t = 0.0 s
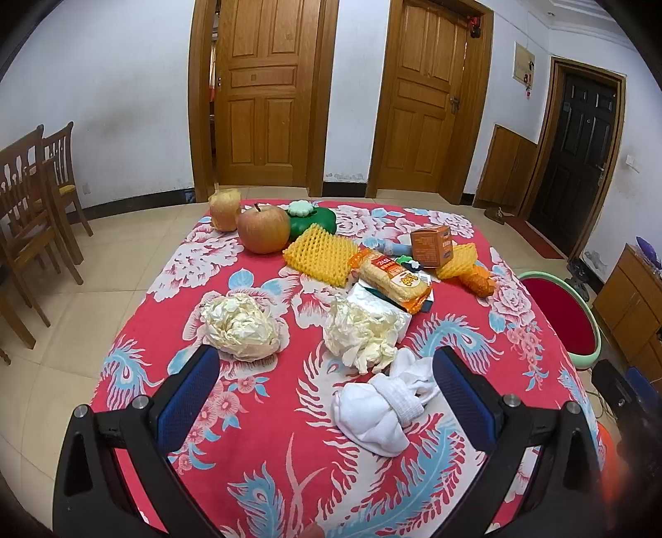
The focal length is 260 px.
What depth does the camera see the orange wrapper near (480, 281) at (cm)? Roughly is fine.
29 centimeters
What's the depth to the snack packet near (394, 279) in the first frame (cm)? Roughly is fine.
25 centimeters
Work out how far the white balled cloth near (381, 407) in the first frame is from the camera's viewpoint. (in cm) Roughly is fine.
16 centimeters
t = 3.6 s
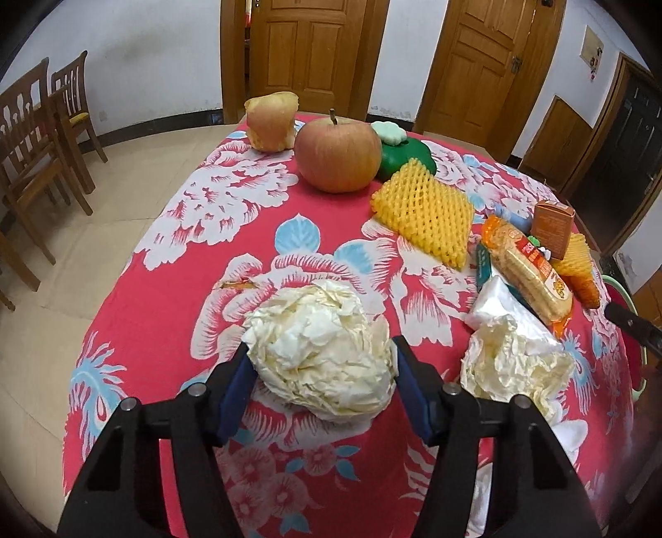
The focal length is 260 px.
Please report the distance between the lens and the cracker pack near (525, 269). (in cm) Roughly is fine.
13 centimeters
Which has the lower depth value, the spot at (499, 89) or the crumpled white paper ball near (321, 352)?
the crumpled white paper ball near (321, 352)
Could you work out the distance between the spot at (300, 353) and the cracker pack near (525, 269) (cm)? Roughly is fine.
15 centimeters
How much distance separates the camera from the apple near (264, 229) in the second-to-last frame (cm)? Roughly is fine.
31 centimeters
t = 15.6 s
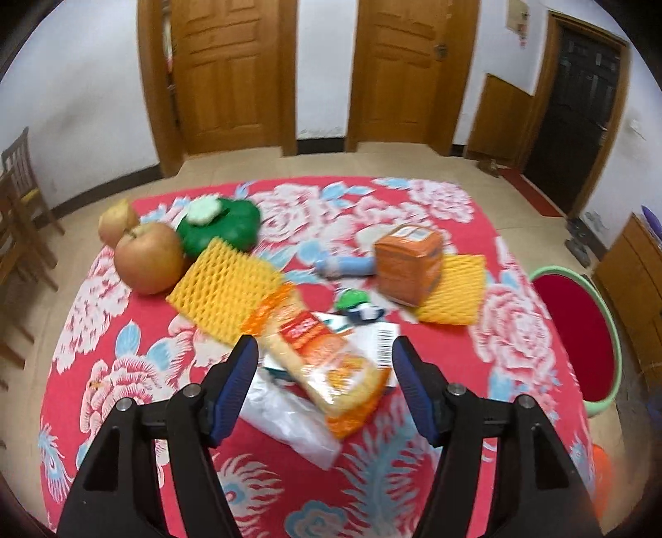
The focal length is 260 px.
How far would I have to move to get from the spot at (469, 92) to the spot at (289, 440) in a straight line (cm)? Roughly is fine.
237 centimeters
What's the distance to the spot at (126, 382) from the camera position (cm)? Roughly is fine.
15 centimeters
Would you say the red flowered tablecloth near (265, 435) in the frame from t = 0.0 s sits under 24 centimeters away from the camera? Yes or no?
yes
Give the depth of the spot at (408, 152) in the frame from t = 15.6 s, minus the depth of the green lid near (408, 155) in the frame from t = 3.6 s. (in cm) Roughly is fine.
162 centimeters
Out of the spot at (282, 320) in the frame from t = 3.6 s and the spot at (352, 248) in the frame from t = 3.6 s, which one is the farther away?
the spot at (352, 248) in the frame from t = 3.6 s
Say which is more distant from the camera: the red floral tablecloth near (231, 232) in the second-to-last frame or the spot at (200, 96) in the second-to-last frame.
the spot at (200, 96) in the second-to-last frame
